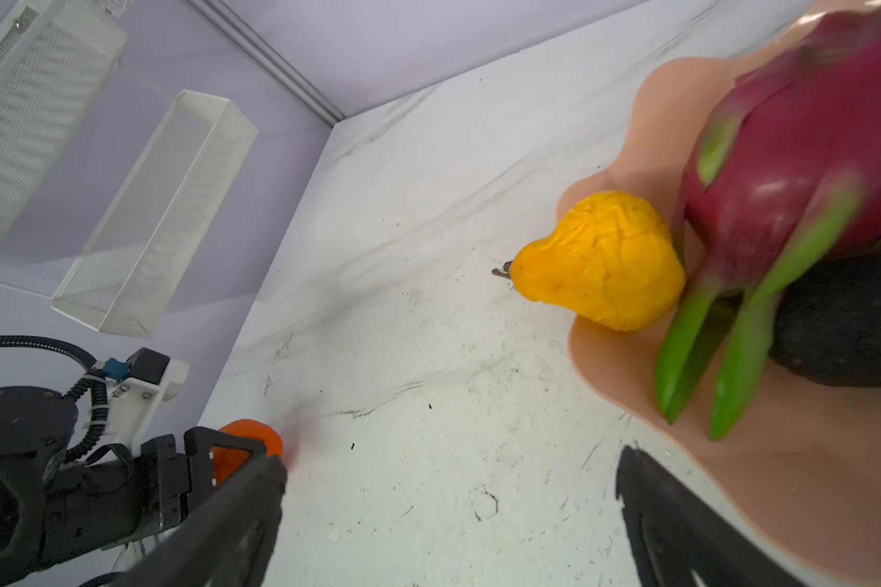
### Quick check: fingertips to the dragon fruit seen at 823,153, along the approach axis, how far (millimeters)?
82

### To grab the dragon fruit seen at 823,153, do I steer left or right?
right

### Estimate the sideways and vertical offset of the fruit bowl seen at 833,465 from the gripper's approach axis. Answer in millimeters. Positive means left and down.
-158, 43

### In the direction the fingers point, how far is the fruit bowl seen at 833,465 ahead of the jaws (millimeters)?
35

